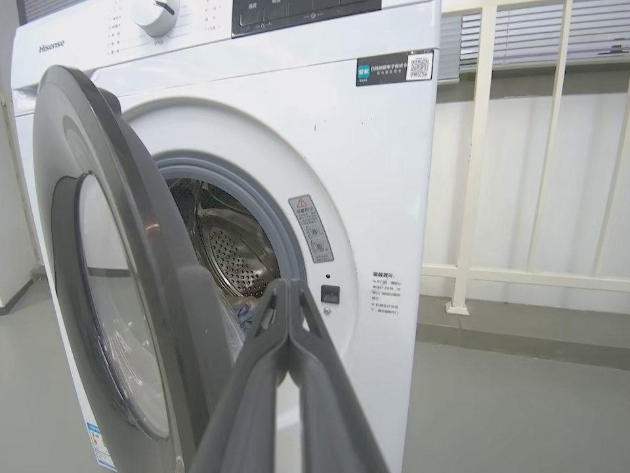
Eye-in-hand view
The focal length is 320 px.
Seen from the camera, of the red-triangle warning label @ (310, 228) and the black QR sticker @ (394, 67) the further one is the red-triangle warning label.
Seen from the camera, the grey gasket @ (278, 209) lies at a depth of 369 millimetres.
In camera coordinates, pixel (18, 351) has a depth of 954 millimetres.
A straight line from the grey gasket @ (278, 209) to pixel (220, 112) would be 130 millimetres long.
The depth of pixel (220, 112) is 358 millimetres.
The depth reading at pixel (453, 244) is 1106 millimetres.
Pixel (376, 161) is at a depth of 320 millimetres.
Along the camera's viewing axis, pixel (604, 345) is 966 millimetres out.
